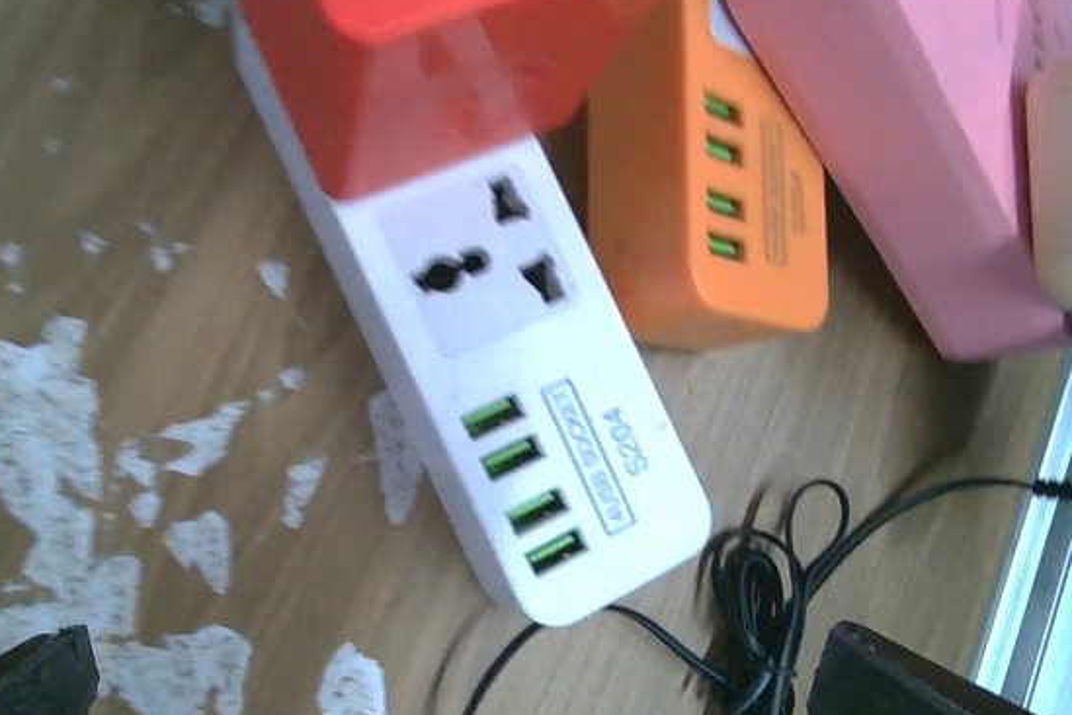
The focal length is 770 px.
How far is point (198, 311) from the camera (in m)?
0.180
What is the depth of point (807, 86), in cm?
16.9
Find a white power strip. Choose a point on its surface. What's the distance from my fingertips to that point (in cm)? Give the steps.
Where the fingertips would meet: pixel (450, 677), depth ≈ 9.5 cm
White power strip: pixel (510, 364), depth ≈ 16.1 cm
Ahead = object depth − fingertip depth = 16.1 − 9.5 = 6.6 cm
Right of the fingertips ≈ 1.3 cm
Down from the fingertips ≈ -4.2 cm
Distance = √(ahead² + right² + down²) = √(6.6² + 1.3² + (-4.2)²) = 7.9 cm
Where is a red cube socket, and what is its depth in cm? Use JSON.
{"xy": [418, 47], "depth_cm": 10.7}
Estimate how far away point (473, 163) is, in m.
0.164
